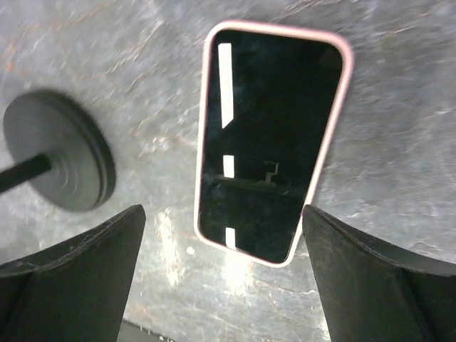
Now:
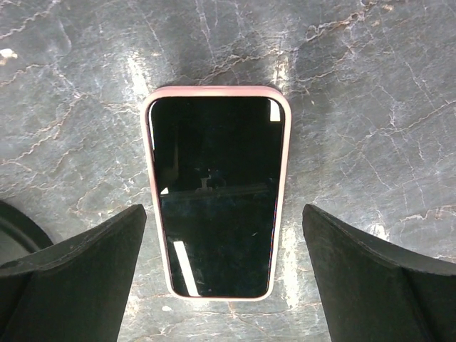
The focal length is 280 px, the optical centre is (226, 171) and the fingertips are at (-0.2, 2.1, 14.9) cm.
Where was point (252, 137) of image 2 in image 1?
[305, 86]
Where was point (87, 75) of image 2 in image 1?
[171, 3]
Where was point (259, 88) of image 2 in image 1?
[325, 33]
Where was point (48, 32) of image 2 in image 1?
out of view
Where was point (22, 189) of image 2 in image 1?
[101, 102]
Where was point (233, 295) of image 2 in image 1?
[252, 253]
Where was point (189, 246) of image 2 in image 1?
[222, 189]
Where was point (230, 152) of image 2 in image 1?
[280, 98]
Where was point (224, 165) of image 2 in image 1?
[271, 111]
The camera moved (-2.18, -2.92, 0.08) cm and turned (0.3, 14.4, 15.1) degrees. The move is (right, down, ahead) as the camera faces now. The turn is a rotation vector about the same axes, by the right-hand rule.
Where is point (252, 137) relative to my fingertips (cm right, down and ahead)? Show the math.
Same point in image 1: (305, 86)
Lens distortion: small
Without the rotation = (305, 86) rotated by (-0.3, -14.4, -15.1) degrees = (210, 82)
Parallax in y = 82 - 137 = -55 px
Pixels from centre = 82 - 171 = -89 px
Depth = (focal length * move down - pixels from centre * move ahead) / parallax = (280 * (-2.92) - (-89) * 0.08) / (-55) = (-817.6 - (-7.12)) / (-55) = -810.48 / (-55) = 14.7 cm
Right of the camera = (x - centre x) * depth / focal length = (252 - 226) * 14.7 / 280 = 1.4 cm
Down from the camera = (y - centre y) * depth / focal length = (137 - 171) * 14.7 / 280 = -1.8 cm
From the fingertips = (right, down, depth) - fingertips = (1.4, -1.8, 14.7) - (-0.2, 2.1, 14.9) = (1.6, -3.9, -0.2) cm
Would closing now pinch that exact spot? no
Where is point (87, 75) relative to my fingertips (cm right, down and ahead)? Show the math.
Same point in image 1: (171, 3)
Lens distortion: small
Without the rotation = (171, 3) rotated by (-0.3, -14.4, -15.1) degrees = (45, 19)
Parallax in y = 19 - 75 = -56 px
Pixels from centre = 19 - 171 = -152 px
Depth = (focal length * move down - pixels from centre * move ahead) / parallax = (280 * (-2.92) - (-152) * 0.08) / (-56) = (-817.6 - (-12.16)) / (-56) = -805.44 / (-56) = 14.4 cm
Right of the camera: about -7.3 cm
Down from the camera: about -5.0 cm
From the fingertips = (right, down, depth) - fingertips = (-7.3, -5.0, 14.4) - (-0.2, 2.1, 14.9) = (-7.1, -7.1, -0.5) cm
Would closing now pinch that exact spot? no
